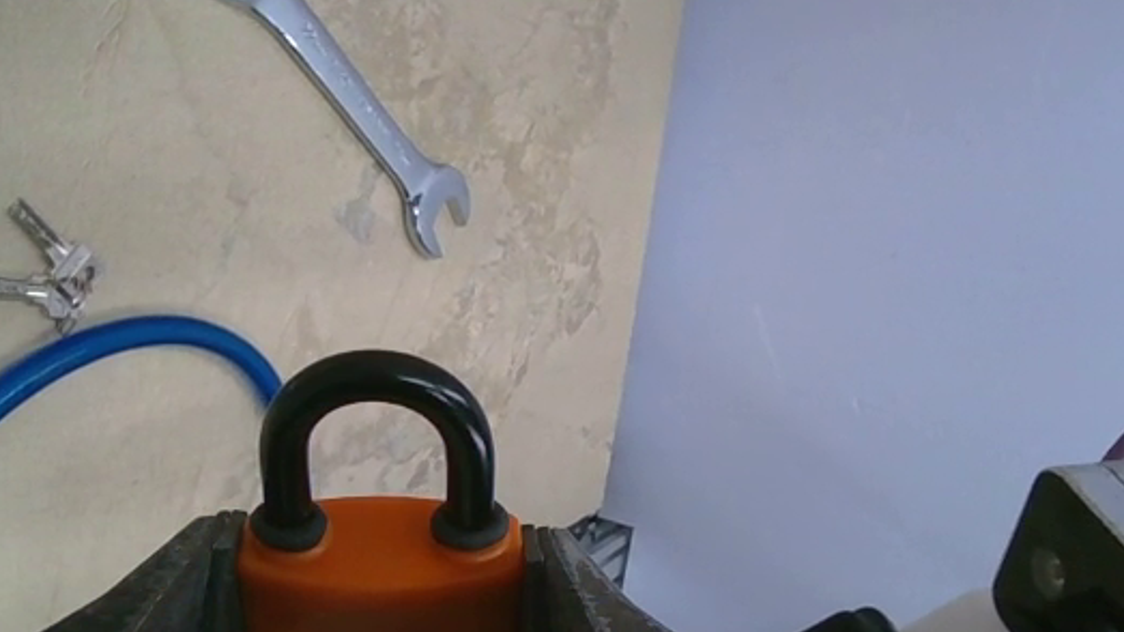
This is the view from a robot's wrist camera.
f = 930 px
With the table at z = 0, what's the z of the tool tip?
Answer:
~21.3 cm
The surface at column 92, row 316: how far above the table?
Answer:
~0.0 cm
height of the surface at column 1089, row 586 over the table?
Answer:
~30.8 cm
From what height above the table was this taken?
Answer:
~29.4 cm
